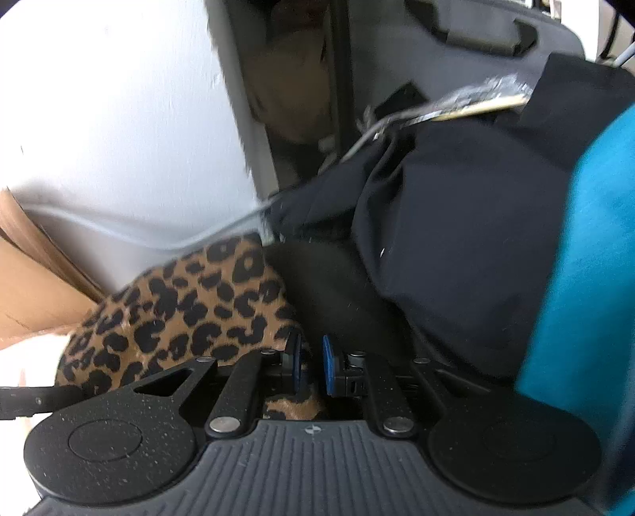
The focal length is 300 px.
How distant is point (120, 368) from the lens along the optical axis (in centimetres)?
16.3

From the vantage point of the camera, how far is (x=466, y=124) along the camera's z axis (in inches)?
8.12

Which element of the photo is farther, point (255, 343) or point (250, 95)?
point (250, 95)

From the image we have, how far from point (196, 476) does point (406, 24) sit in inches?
16.04

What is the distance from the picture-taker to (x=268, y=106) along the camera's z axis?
41.2cm

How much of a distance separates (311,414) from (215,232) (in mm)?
159

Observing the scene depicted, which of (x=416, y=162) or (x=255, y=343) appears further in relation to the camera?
(x=416, y=162)

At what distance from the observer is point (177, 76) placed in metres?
0.149

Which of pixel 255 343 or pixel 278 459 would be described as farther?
pixel 255 343

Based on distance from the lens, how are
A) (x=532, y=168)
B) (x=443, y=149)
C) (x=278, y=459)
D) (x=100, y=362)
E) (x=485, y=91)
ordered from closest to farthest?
(x=278, y=459) < (x=532, y=168) < (x=100, y=362) < (x=443, y=149) < (x=485, y=91)

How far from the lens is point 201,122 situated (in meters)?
0.178

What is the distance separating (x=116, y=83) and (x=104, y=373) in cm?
19.9

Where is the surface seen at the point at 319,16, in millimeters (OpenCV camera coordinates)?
(5, -422, 360)

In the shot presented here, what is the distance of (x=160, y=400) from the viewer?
0.201 ft

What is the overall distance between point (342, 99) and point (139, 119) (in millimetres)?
221

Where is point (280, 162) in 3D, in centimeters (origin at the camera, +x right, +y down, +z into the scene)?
(-6.0, -18.2, 47.5)

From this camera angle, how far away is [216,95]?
168 millimetres

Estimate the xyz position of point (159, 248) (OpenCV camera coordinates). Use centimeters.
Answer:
(-14.2, -2.1, 24.4)

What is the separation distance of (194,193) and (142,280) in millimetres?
82

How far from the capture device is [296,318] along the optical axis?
0.185 metres

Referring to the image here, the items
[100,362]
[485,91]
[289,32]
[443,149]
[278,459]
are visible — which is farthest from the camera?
[289,32]

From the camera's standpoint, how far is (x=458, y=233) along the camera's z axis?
16.1cm
